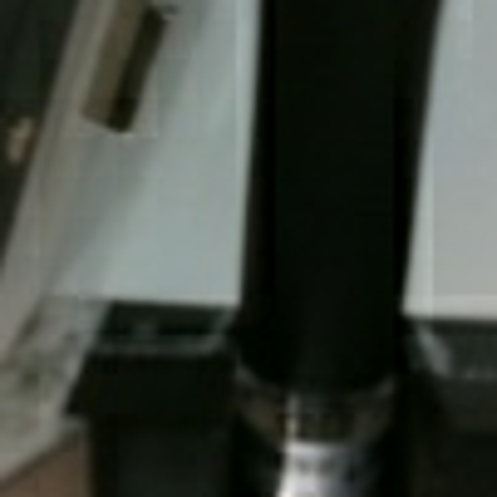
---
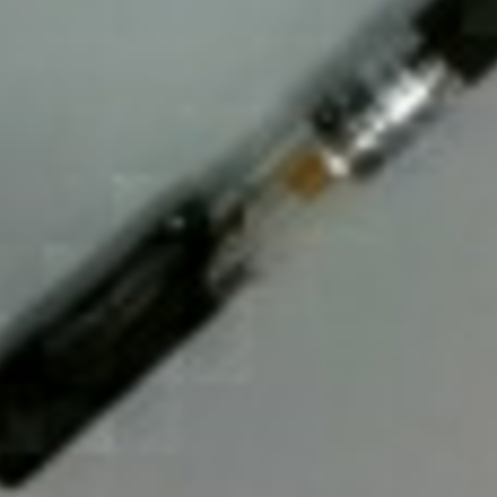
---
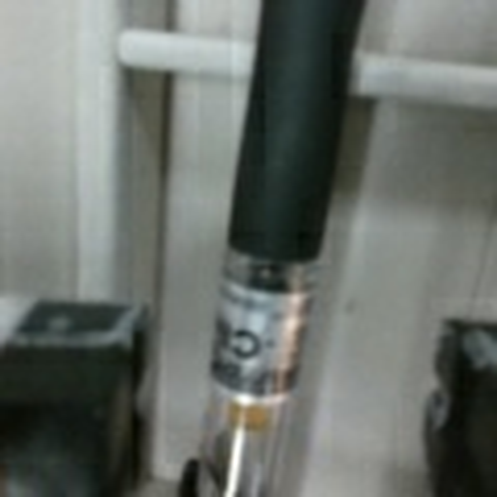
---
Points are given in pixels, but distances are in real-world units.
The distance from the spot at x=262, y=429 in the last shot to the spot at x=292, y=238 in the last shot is 1.0 inches.
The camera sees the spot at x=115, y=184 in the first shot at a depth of 10.3 inches.
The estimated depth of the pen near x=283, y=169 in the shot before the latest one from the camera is 6.8 inches.
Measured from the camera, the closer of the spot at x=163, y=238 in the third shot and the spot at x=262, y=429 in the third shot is the spot at x=262, y=429 in the third shot.
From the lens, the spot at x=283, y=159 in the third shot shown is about 2.6 inches away.
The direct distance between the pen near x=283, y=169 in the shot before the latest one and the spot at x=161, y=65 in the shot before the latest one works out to 0.9 inches.
